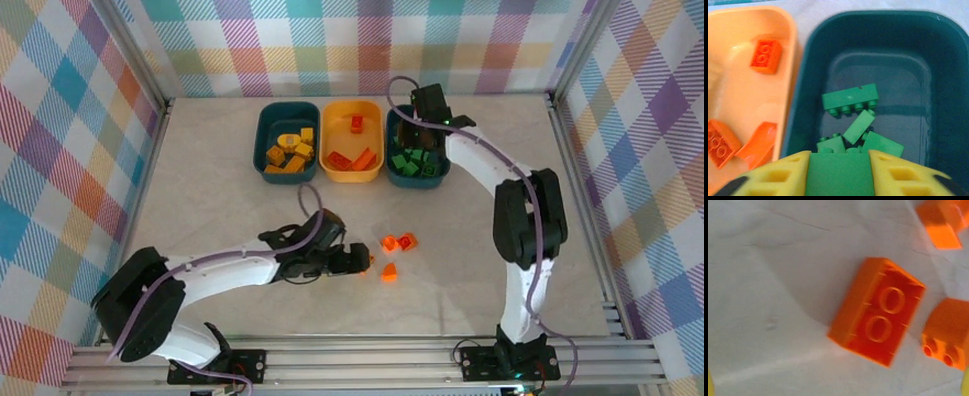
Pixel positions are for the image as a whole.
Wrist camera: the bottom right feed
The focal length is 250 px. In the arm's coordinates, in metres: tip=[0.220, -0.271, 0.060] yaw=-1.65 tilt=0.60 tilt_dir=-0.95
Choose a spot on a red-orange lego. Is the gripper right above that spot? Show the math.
Red-orange lego: at (876, 311)
Going straight down, the gripper lands at: (798, 347)
Gap right in the picture: about 0.035 m
Gap up in the picture: about 0.018 m
Picture right, in the arm's axes = (cos(yaw), sin(yaw)) = (cos(-1.65), sin(-1.65)) = (-0.079, -0.997)
Picture up, in the arm's axes = (-sin(yaw), cos(yaw)) = (0.997, -0.079)
Move = gap right * picture right + gap up * picture up = 0.035 * (-0.079, -0.997) + 0.018 * (0.997, -0.079) = (0.015, -0.036) m
New position = tip + move = (0.220, -0.271) + (0.015, -0.036) = (0.235, -0.307) m
Distance to move = sqrt(0.015^2 + (-0.036)^2) = 0.039 m
Lined up (within 0.02 m)? 0.039 >= 0.02, so no
